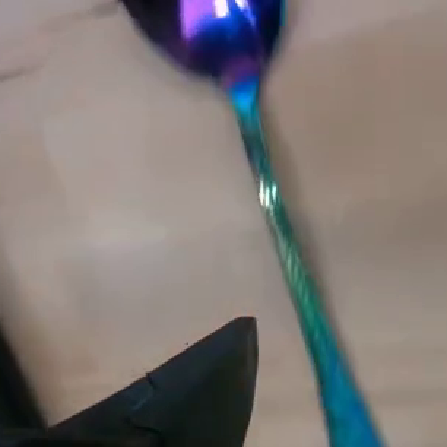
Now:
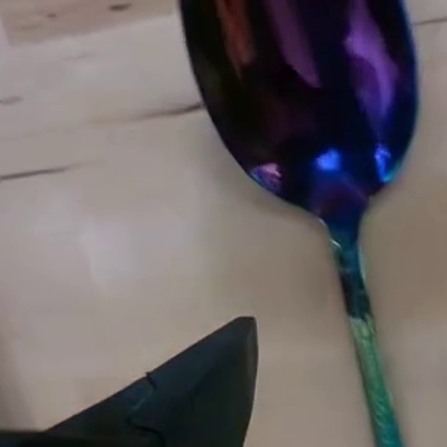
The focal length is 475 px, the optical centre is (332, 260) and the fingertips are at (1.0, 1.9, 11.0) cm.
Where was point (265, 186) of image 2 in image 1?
[174, 59]
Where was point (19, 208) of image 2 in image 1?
out of view
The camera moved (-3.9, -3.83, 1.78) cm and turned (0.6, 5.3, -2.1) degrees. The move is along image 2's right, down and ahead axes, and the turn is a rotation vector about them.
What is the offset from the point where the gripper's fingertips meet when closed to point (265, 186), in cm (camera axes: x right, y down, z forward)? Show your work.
In image 1: (174, 59)
Lens distortion: small
With the camera's turn undone = (174, 59) rotated by (-0.6, -5.3, 2.1) degrees = (132, 51)
Parallax in y = 51 - 186 = -135 px
Pixels from centre = 51 - 260 = -209 px
Depth = (focal length · move down - pixels from centre · move ahead) / parallax = (475 · (-3.83) - (-209) · 1.78) / (-135) = (-1819.25 - (-372.02)) / (-135) = -1447.23 / (-135) = 10.7 cm
Right of the camera = (x - centre x) · depth / focal length = (265 - 332) · 10.7 / 475 = -1.5 cm
Down from the camera = (y - centre y) · depth / focal length = (186 - 260) · 10.7 / 475 = -1.7 cm
From the fingertips = (right, down, depth) - fingertips = (-1.5, -1.7, 10.7) - (1.0, 1.9, 11.0) = (-2.5, -3.6, -0.3) cm
Between the fingers? no
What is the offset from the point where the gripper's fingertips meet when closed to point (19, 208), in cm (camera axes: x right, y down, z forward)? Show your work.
In image 1: out of view, so can't triangulate
Depth ≈ 12.8 cm
Right of the camera = (x - centre x) · depth / focal length = (19 - 332) · 12.8 / 475 = -8.4 cm
Down from the camera = (y - centre y) · depth / focal length = (208 - 260) · 12.8 / 475 = -1.4 cm
From the fingertips = (right, down, depth) - fingertips = (-8.4, -1.4, 12.8) - (1.0, 1.9, 11.0) = (-9.4, -3.3, 1.8) cm
Between the fingers? no
